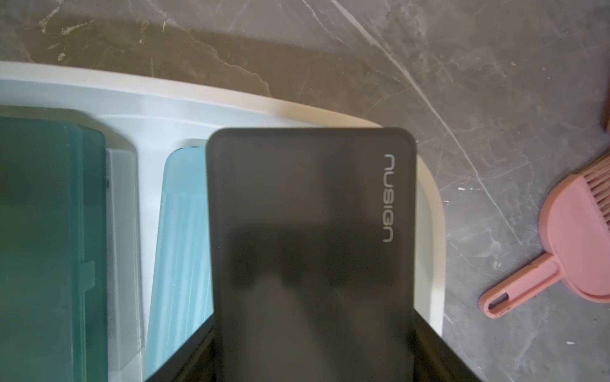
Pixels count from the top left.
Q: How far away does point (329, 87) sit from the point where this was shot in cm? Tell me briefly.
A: The photo places point (329, 87) at a depth of 19.1 centimetres.
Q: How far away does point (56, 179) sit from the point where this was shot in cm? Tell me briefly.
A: The photo places point (56, 179) at a depth of 14.1 centimetres.
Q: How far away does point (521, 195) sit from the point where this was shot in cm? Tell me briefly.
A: The photo places point (521, 195) at a depth of 20.2 centimetres.
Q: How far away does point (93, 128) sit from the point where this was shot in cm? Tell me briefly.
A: The photo places point (93, 128) at a depth of 15.7 centimetres.
